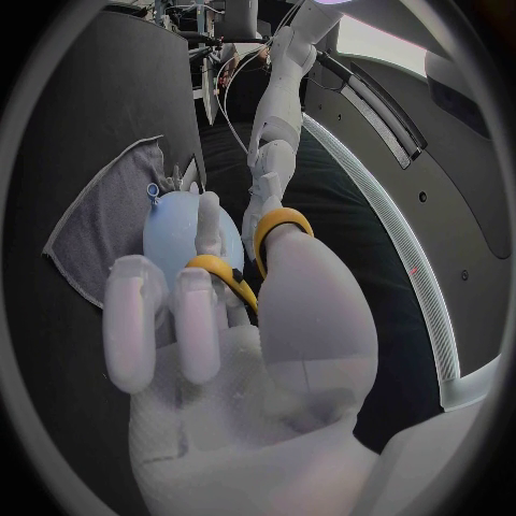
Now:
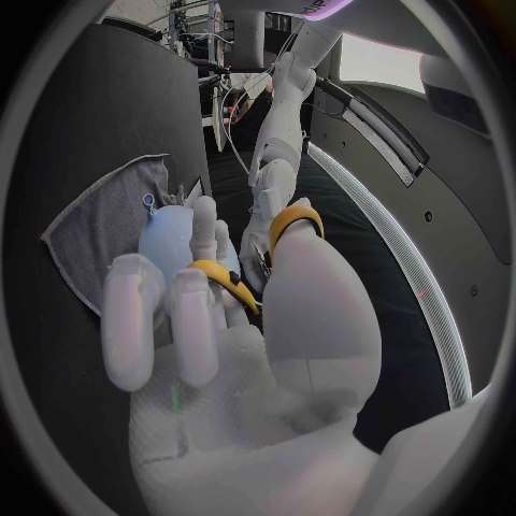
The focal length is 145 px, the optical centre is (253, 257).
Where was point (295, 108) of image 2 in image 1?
[294, 84]
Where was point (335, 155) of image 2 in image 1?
[331, 127]
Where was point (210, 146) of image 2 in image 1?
[201, 120]
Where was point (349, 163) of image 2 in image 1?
[345, 137]
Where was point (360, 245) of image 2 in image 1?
[354, 219]
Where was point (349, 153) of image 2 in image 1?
[345, 126]
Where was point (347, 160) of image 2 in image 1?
[343, 134]
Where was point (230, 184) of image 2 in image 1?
[222, 157]
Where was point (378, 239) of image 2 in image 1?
[372, 214]
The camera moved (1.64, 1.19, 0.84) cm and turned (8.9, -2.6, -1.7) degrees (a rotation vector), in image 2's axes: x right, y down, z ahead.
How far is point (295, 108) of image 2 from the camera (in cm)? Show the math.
Match in image 1: (294, 84)
Lens distortion: too large to triangulate
Depth by eye ≈ 27.4 cm
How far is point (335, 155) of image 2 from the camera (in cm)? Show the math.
Match in image 1: (331, 127)
Lens distortion: too large to triangulate
Depth by eye ≈ 182.3 cm
